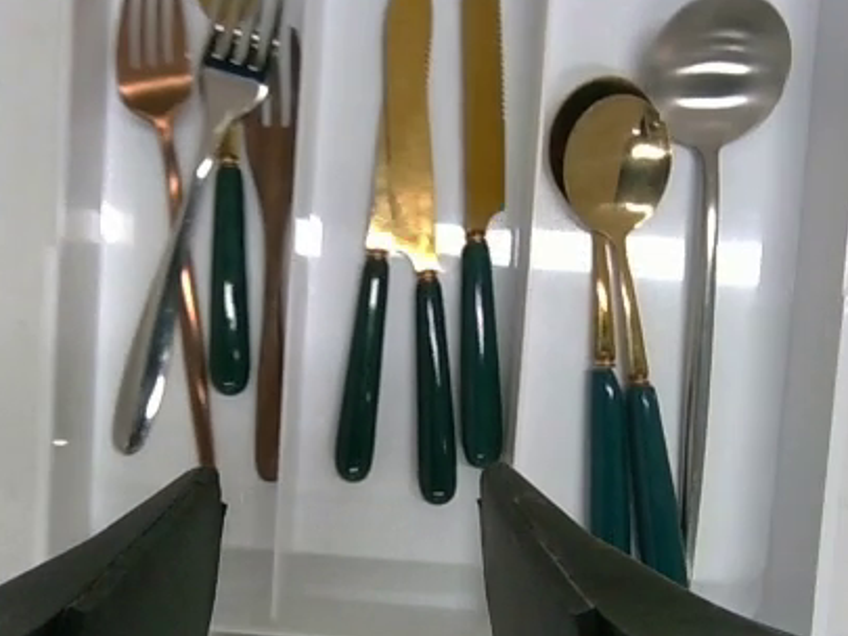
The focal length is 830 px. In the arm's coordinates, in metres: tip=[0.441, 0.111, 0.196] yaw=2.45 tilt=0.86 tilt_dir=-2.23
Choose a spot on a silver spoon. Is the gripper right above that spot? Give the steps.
Silver spoon: at (710, 101)
Spot straight below the gripper: (386, 420)
Offset right in the image ≈ 0.115 m
Offset up in the image ≈ 0.110 m
Image right, in the arm's axes = (cos(yaw), sin(yaw)) = (cos(2.45), sin(2.45)) = (-0.770, 0.638)
Image up, in the arm's axes = (-sin(yaw), cos(yaw)) = (-0.638, -0.770)
Move = offset right × image right + offset up × image up = 0.115 × (-0.770, 0.638) + 0.110 × (-0.638, -0.770) = (-0.159, -0.011) m
Target = tip + move = (0.441, 0.111) + (-0.159, -0.011) = (0.282, 0.100) m
Distance to move = √((-0.159)² + (-0.011)²) = 0.159 m
Lined up (within 0.02 m)? 0.159 ≥ 0.02, so no
